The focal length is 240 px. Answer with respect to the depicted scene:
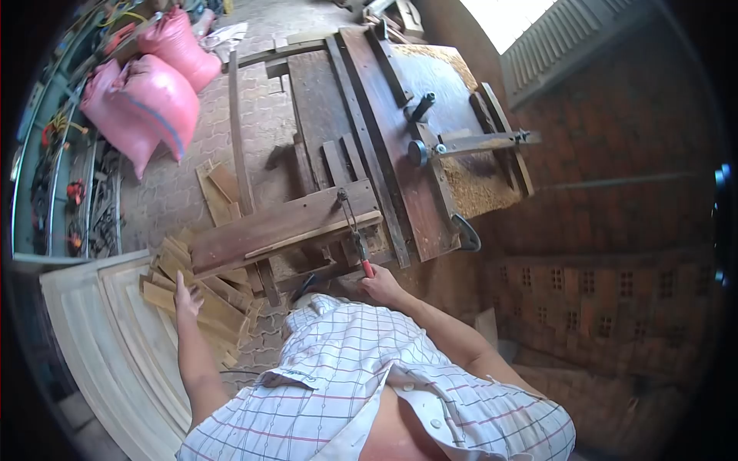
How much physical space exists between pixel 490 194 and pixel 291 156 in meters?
1.123

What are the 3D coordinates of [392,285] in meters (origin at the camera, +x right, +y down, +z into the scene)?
(0.049, 0.132, 0.510)

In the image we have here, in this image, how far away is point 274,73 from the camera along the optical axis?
0.742 m

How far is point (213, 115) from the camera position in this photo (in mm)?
1306

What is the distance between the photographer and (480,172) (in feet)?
2.519

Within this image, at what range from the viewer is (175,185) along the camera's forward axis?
4.018ft

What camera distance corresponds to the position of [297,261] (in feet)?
4.233

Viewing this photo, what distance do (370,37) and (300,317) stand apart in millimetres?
995

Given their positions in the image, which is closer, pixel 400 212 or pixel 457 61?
pixel 400 212

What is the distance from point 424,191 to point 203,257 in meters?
0.681

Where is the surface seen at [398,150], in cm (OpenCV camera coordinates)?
(8.3, -22.7, 68.6)

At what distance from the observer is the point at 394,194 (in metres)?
0.701

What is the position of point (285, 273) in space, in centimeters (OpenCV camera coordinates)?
(-49.3, 27.6, 130.4)

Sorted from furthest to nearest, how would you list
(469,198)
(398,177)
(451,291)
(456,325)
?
(451,291), (469,198), (398,177), (456,325)

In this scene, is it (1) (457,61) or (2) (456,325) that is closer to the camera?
(2) (456,325)

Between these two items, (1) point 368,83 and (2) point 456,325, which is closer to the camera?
(2) point 456,325

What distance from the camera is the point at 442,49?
807 millimetres

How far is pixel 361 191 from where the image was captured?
65.1cm

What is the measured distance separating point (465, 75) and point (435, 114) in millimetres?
313

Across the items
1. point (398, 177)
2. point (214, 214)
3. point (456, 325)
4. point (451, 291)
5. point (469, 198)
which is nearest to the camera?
point (456, 325)

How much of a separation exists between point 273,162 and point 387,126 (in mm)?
923

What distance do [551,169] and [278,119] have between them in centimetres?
176.6

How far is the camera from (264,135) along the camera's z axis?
4.466 feet
